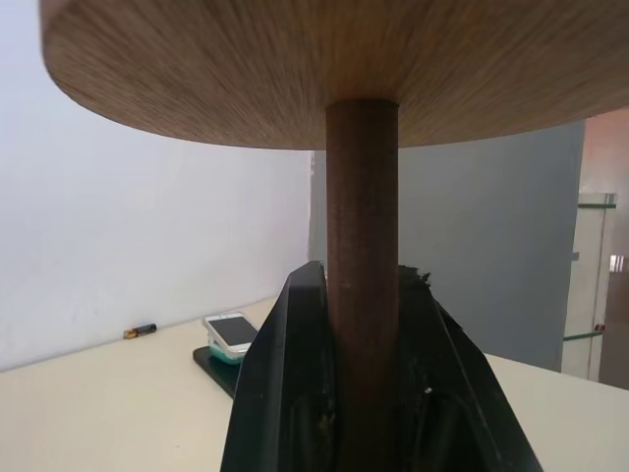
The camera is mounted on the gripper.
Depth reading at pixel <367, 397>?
roughly 6.4 cm
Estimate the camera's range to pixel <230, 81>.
roughly 6.1 cm
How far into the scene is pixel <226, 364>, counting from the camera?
roughly 52.5 cm
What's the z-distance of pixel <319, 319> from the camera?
roughly 6.8 cm
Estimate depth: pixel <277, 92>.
roughly 6.6 cm
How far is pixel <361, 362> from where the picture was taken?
roughly 6.4 cm
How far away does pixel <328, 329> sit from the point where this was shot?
roughly 6.7 cm
